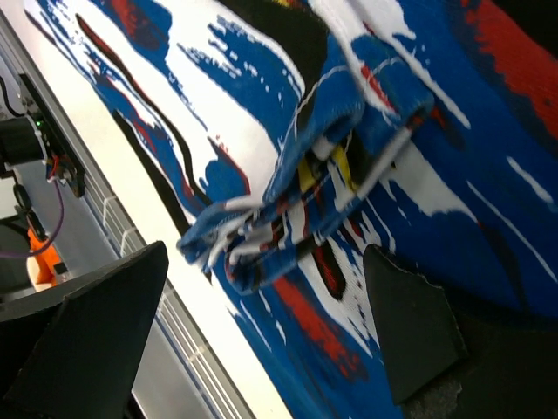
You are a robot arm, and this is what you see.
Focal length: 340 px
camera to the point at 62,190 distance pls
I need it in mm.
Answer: 592
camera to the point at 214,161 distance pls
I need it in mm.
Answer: 190
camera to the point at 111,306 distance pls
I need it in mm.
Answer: 100
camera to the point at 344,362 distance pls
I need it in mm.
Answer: 185
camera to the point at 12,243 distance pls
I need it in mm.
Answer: 1988
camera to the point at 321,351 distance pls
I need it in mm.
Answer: 196
